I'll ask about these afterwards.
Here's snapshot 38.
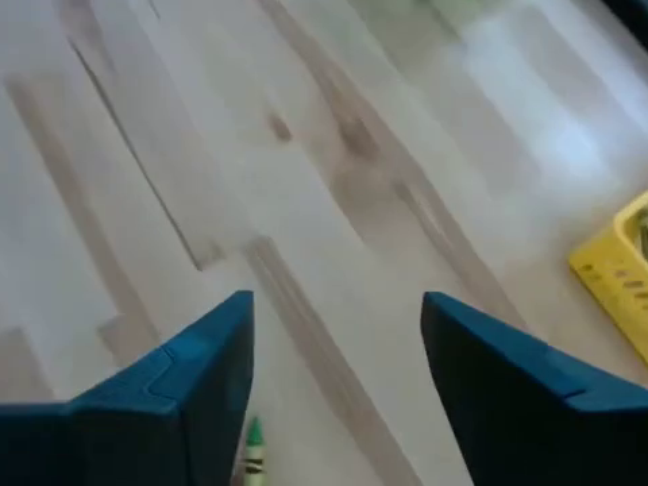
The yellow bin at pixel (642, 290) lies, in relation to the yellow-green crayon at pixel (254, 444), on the right side of it in the image.
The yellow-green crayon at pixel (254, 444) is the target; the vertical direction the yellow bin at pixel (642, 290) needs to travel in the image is down.
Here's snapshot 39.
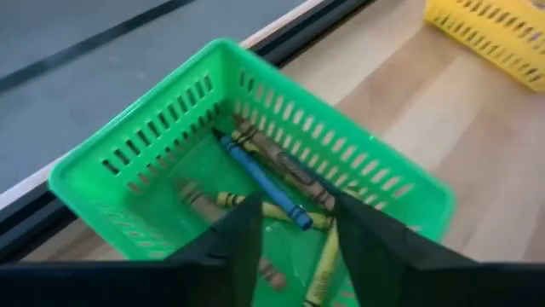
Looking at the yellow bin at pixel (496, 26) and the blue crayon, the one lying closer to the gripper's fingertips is the blue crayon.
